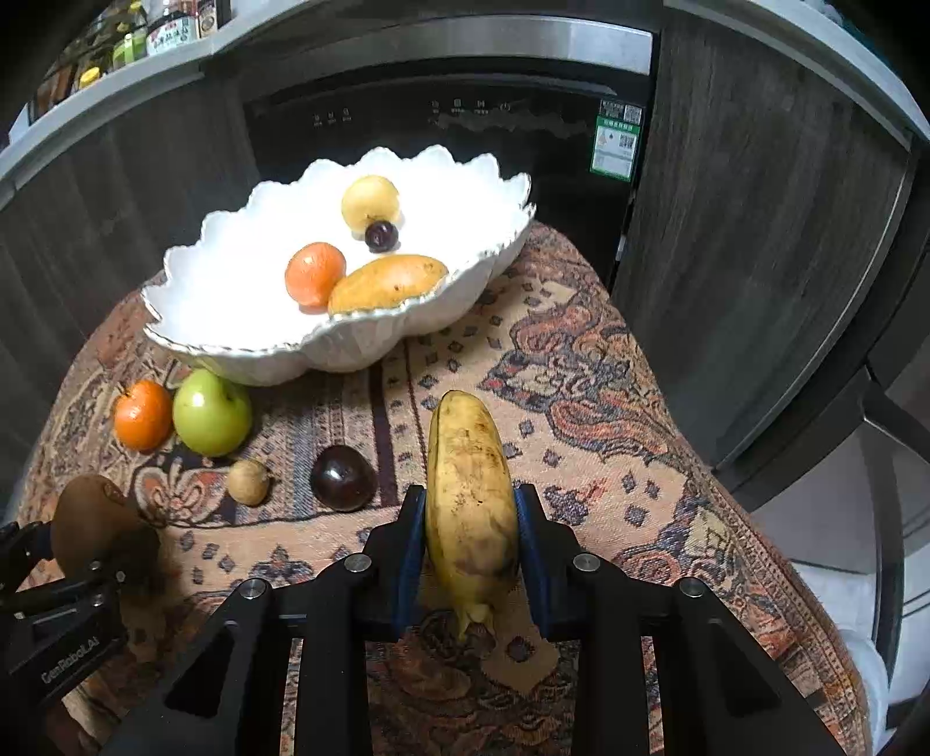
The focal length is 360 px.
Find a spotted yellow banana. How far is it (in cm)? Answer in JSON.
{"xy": [471, 500], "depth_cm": 10.4}
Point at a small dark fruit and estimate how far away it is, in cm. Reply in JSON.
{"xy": [381, 234], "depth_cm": 25.6}
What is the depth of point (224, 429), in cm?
15.0
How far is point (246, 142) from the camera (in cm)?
40.4
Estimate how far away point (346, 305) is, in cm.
19.4
